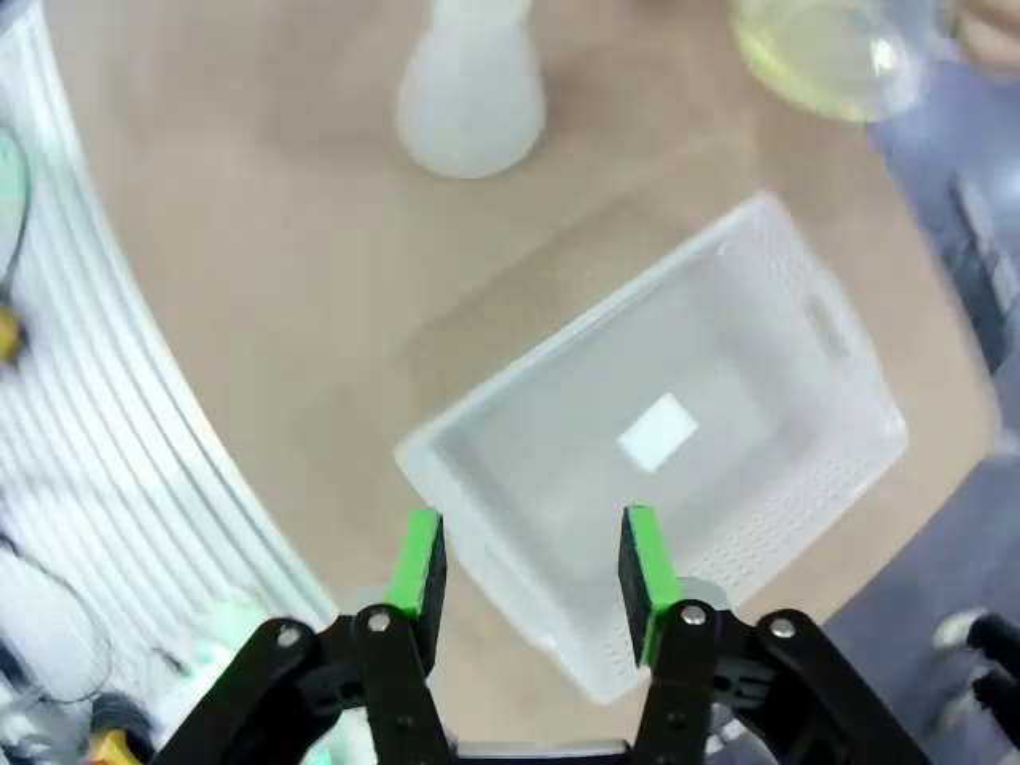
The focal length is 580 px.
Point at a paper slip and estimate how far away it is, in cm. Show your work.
Location: (654, 432)
Endpoints: (631, 459), (682, 409)
Apparent span = sqrt((682 - 631)^2 + (459 - 409)^2) = 71 px
True span ≈ 5.3 cm
Depth = focal length * true span / apparent span = 580 * 5.3 / 71 = 43.3 cm
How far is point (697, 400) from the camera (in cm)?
41.2
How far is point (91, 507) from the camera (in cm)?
50.1
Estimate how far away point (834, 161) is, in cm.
41.9
